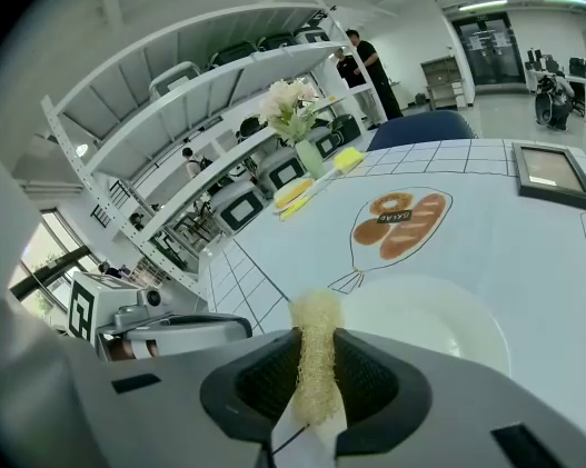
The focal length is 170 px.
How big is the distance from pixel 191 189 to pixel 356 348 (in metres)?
0.881

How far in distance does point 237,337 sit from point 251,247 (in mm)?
306

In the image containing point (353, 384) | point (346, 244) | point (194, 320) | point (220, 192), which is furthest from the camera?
point (220, 192)

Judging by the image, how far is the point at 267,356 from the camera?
67 mm

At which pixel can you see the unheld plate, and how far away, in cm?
(442, 322), 8.5 cm

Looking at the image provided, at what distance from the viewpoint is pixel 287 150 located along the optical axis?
111.5 cm

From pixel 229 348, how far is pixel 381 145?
58.7cm

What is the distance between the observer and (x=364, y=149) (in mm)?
1129

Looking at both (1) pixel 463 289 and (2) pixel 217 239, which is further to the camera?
(2) pixel 217 239

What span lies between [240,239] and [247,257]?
0.144 meters

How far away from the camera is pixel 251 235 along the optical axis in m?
0.487

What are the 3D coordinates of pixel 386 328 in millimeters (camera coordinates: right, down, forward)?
(75, 78, 112)

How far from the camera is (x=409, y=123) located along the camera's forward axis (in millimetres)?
362

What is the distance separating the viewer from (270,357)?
0.223 feet

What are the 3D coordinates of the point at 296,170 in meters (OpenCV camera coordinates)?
(0.017, -0.448, 1.160)

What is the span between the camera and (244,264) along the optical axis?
1.232 feet

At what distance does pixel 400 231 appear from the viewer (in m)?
0.179
